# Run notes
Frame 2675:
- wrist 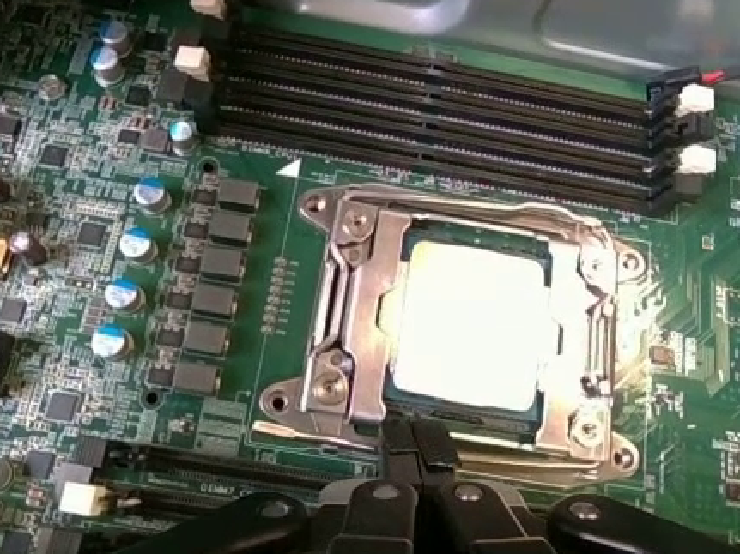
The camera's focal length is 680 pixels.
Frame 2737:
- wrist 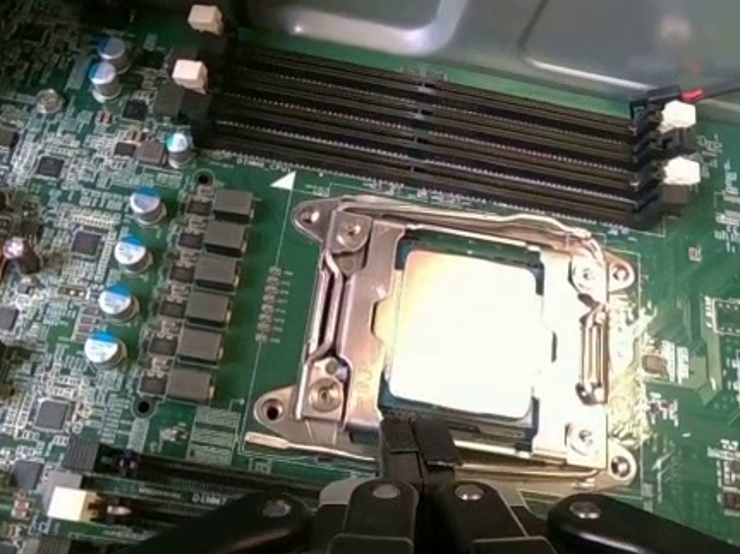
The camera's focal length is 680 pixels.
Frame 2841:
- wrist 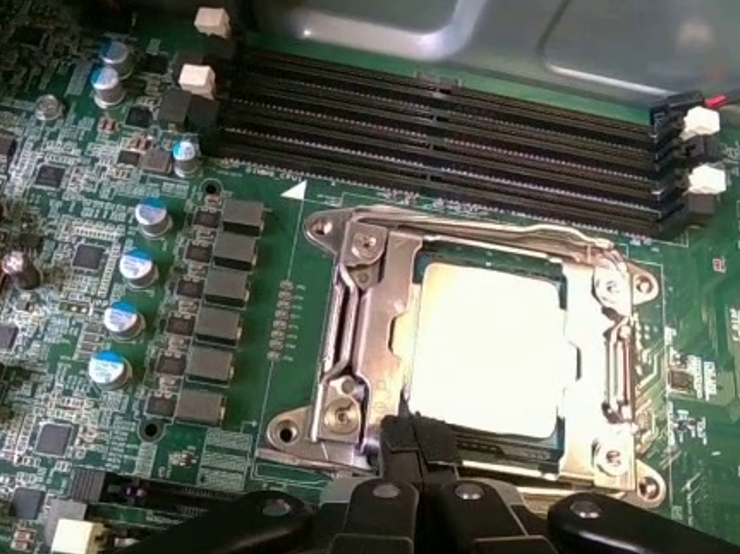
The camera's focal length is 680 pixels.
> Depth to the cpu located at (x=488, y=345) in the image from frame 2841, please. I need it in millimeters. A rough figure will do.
Close to 173mm.
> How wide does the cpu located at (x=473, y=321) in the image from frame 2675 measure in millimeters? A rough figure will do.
It's about 42mm across.
